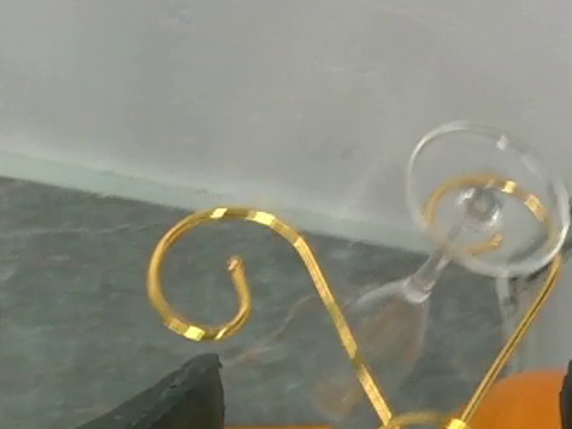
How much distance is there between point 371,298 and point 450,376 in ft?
0.316

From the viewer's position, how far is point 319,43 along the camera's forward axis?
52.5 centimetres

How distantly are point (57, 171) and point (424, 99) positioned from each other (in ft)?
1.003

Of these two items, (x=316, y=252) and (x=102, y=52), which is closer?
(x=102, y=52)

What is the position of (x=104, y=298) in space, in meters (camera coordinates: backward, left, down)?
(-0.599, 0.138, 0.067)

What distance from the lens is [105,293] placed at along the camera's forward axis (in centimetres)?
60.2

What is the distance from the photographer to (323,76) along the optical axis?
0.550 meters

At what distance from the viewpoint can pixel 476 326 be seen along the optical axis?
0.652m

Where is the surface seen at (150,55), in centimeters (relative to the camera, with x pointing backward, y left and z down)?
(-55.3, 9.2, -11.0)

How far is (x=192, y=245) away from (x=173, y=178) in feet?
0.216

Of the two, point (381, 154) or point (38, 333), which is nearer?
point (38, 333)

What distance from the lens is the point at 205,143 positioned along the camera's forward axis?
24.72 inches

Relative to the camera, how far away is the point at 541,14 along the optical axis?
0.479 m

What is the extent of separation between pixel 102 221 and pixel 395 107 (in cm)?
25.4

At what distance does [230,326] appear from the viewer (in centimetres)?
59.4

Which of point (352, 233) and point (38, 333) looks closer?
point (38, 333)

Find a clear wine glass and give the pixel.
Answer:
(483, 204)

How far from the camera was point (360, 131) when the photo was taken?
0.595 meters
